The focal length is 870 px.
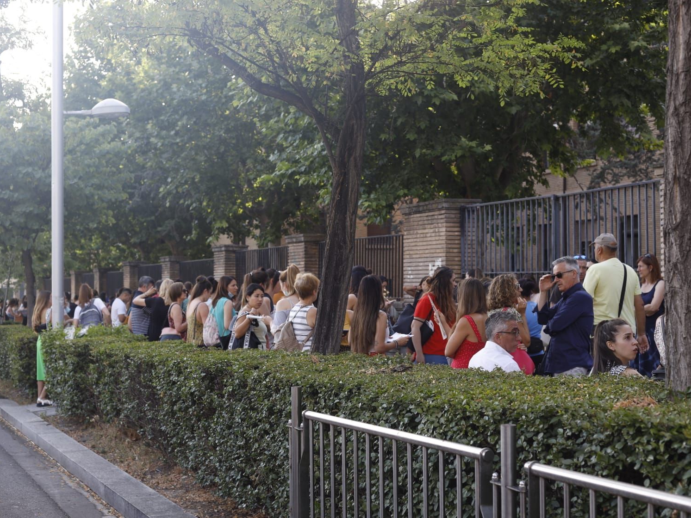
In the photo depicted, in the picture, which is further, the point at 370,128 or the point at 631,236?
the point at 370,128

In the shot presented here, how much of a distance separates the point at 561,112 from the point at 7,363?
12.5 metres

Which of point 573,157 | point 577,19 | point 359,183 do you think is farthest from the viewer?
point 573,157

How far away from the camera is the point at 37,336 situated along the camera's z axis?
567 inches

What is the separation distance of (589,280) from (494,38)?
7.99 ft

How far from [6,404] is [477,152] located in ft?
32.4

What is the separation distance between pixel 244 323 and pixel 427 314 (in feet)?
6.80

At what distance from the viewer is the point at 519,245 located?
14275mm

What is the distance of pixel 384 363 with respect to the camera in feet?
19.7

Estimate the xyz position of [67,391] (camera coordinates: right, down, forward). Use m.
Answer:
(-3.55, 1.69, 11.17)

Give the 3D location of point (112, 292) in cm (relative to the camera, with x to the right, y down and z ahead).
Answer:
(-954, 135, 3579)

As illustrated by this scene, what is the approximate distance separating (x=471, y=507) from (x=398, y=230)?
90.9 ft

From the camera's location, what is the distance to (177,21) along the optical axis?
311 inches

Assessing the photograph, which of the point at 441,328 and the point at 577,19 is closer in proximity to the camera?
the point at 441,328

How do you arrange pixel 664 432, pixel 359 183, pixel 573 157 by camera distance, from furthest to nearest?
pixel 573 157, pixel 359 183, pixel 664 432

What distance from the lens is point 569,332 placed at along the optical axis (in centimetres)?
713

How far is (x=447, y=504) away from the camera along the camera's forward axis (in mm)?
3709

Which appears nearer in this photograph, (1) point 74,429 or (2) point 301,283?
(2) point 301,283

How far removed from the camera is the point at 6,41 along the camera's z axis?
23626mm

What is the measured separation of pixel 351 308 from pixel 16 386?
329 inches

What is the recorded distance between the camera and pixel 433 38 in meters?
8.08

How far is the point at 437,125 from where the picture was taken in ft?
59.3

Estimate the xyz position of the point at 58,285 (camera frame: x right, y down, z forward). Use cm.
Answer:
(-456, 42, 1393)
